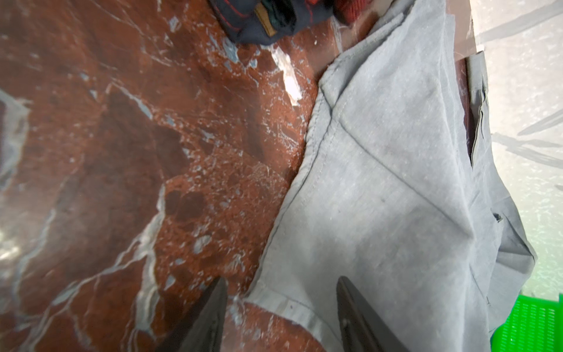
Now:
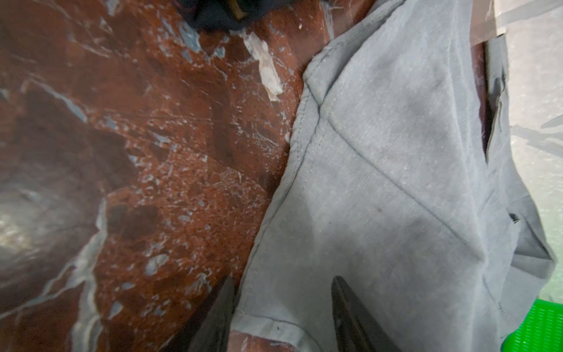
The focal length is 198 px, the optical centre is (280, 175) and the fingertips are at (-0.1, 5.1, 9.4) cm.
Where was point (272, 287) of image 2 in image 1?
[288, 266]
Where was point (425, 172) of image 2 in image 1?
[422, 166]
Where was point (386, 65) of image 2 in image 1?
[386, 76]
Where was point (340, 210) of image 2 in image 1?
[348, 201]
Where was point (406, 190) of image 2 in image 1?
[406, 182]
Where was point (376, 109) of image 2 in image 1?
[379, 113]
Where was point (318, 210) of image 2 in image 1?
[330, 199]
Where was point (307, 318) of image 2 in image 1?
[317, 300]
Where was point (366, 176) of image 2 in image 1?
[371, 170]
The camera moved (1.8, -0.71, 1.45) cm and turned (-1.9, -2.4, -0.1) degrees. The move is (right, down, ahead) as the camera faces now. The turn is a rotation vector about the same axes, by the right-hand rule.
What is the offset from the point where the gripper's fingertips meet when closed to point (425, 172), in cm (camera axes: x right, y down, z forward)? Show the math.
In image 1: (422, 166)
Lens distortion: small, but non-square pixels can throw off triangulation
Depth ≈ 12.6 cm
Right of the camera = (x - centre x) · depth / focal length = (425 - 280) · 12.6 / 198 = 9.2 cm
Down from the camera = (y - centre y) · depth / focal length = (172 - 175) · 12.6 / 198 = -0.2 cm
Offset = (right, down, depth) - fingertips = (9.2, -0.2, 12.6) - (-0.1, 5.1, 9.4) = (9.3, -5.3, 3.2) cm
Between the fingers? no
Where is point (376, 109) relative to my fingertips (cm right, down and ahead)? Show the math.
In image 1: (379, 113)
Lens distortion: small
Corrected for the turn = (379, 113) rotated by (1.9, 2.4, 0.1) degrees = (391, 104)
Disparity in x = 391 - 376 = 15 px
Pixels from centre = 391 - 280 = 111 px
Depth = (focal length · move right - pixels from centre · move ahead) / disparity = (198 · 1.8 - 111 · 1.45) / 15 = (356.4 - 160.95) / 15 = 195.45 / 15 = 13.0 cm
Right of the camera ≈ 6.3 cm
Down from the camera ≈ -4.0 cm
Offset = (right, down, depth) - fingertips = (6.3, -4.0, 13.0) - (-0.1, 5.1, 9.4) = (6.4, -9.1, 3.6) cm
Between the fingers? no
